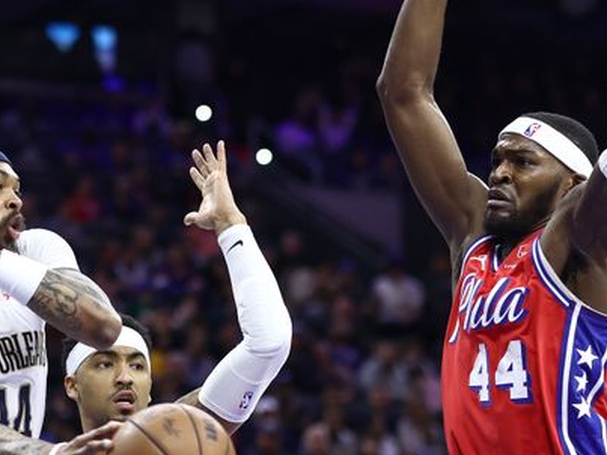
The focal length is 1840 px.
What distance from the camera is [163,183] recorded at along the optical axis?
21.9 m

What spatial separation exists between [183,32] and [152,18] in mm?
523

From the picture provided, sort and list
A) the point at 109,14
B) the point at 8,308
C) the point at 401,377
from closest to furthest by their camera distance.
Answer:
1. the point at 8,308
2. the point at 401,377
3. the point at 109,14

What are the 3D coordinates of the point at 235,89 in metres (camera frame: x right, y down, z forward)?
(-0.96, -1.95, 26.04)

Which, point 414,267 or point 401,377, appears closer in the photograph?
point 401,377

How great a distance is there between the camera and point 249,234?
6.58 m

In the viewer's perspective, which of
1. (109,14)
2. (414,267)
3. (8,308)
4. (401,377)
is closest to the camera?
(8,308)

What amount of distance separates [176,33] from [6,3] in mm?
6170

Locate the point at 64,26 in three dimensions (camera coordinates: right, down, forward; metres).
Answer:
(-4.12, -3.46, 31.54)

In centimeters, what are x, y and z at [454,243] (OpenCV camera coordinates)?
(52, 5, 638)

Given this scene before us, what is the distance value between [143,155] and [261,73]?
26.3 ft

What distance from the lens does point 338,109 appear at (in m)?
27.4

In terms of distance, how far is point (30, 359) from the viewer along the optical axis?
604 cm

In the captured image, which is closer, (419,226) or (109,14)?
(419,226)

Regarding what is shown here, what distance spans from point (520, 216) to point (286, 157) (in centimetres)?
1947

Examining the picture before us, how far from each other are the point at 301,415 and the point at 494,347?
11291 mm

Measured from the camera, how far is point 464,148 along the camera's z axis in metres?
27.1

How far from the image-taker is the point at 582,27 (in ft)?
99.6

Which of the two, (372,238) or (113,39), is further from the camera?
(113,39)

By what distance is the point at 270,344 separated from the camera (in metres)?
6.36

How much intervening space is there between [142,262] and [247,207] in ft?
11.1

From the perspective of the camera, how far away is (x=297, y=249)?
2127 centimetres

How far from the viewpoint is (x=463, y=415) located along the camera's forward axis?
5.87 meters
